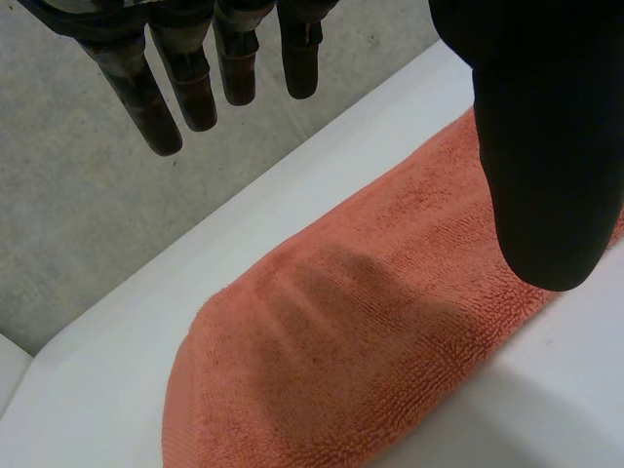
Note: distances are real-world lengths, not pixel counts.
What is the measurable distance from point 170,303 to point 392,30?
0.619 meters

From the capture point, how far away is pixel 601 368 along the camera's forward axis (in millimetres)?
141

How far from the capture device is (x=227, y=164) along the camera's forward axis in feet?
2.130

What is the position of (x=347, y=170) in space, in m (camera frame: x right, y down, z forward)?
(0.041, -0.080, 0.459)

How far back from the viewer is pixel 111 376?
0.376 metres

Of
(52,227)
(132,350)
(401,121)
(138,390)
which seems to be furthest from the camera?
(52,227)

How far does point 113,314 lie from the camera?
0.527 m

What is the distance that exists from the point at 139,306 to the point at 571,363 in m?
0.481

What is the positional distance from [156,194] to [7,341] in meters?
0.305

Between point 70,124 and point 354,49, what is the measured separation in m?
0.482

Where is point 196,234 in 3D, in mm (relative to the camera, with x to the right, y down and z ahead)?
(-185, -4, 609)

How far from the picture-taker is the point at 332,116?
2.303ft

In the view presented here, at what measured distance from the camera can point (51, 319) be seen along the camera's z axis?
23.54 inches

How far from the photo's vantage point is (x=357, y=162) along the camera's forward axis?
0.459 metres

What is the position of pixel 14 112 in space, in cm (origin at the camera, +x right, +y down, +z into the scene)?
(-41.1, -17.2, 52.2)

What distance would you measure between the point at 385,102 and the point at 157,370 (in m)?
0.485

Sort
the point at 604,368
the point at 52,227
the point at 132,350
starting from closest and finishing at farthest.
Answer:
the point at 604,368 → the point at 132,350 → the point at 52,227

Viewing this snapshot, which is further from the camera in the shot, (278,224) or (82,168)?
(82,168)

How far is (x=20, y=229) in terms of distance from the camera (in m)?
0.556

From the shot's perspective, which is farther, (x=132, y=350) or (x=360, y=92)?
(x=360, y=92)

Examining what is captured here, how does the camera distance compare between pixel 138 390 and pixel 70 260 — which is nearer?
pixel 138 390

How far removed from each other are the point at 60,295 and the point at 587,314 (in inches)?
26.57

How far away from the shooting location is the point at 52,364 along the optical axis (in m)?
0.506
